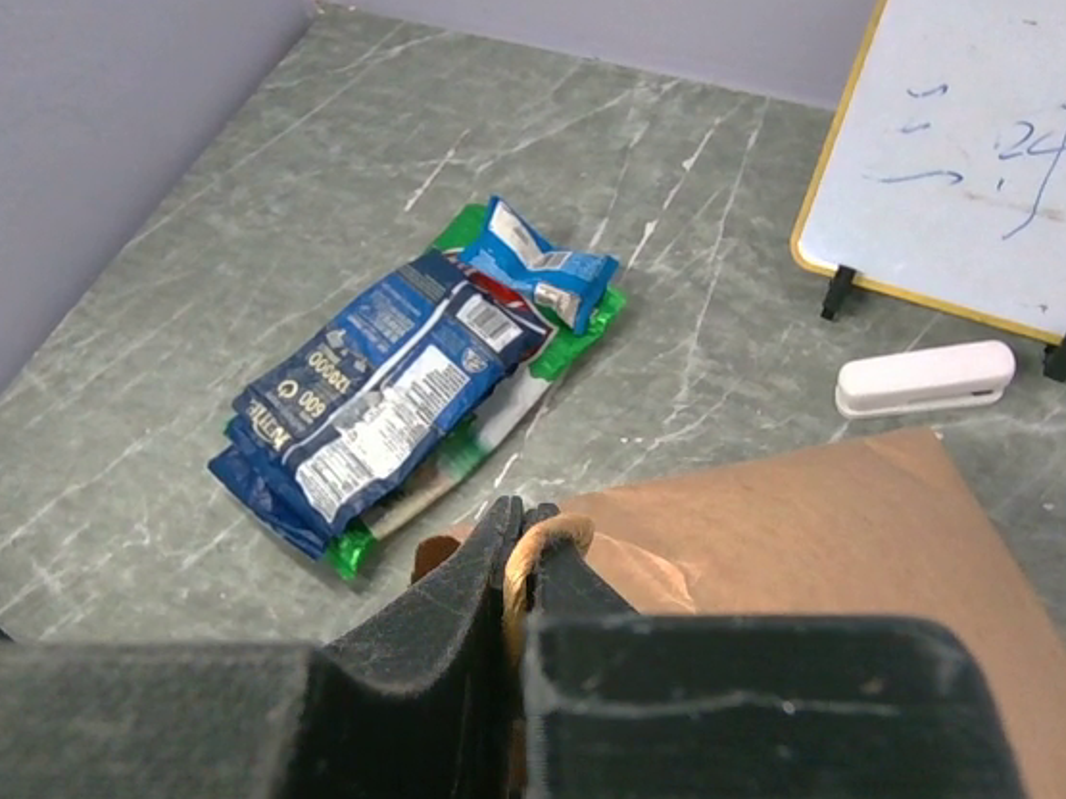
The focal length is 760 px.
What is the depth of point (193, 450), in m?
0.64
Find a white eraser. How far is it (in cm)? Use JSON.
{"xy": [961, 373], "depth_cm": 47.2}
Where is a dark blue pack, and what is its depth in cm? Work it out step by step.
Position in the image: (339, 421)
Opposite edges: (266, 482), (490, 298)
Size in the image = sqrt((490 - 266)**2 + (482 - 298)**2) = 290 px
Physical size ~ 21.3 cm
Distance from the camera = focal length * physical size / size in the image = 760 * 21.3 / 290 = 55.8 cm
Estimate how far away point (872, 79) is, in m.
0.51
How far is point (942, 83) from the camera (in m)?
0.49
